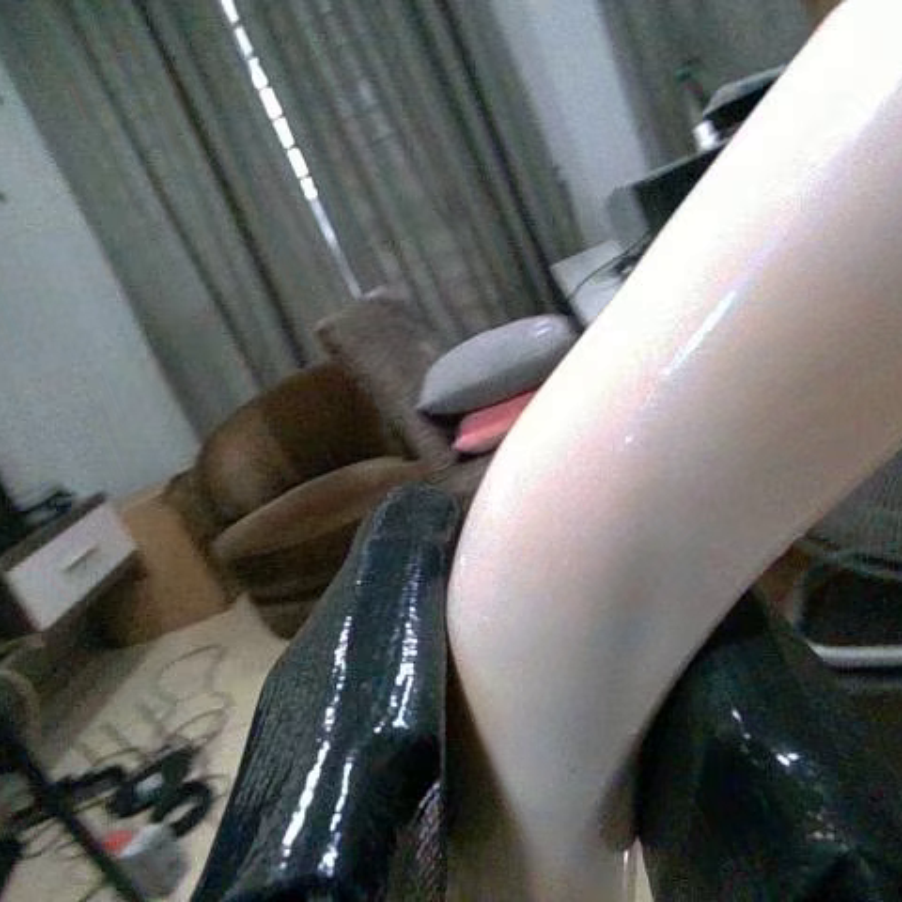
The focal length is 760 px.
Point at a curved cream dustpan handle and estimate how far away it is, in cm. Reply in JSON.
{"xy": [861, 262], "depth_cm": 5.4}
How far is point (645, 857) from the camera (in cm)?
7.2
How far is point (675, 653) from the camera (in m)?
0.061
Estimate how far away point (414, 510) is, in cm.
7.6
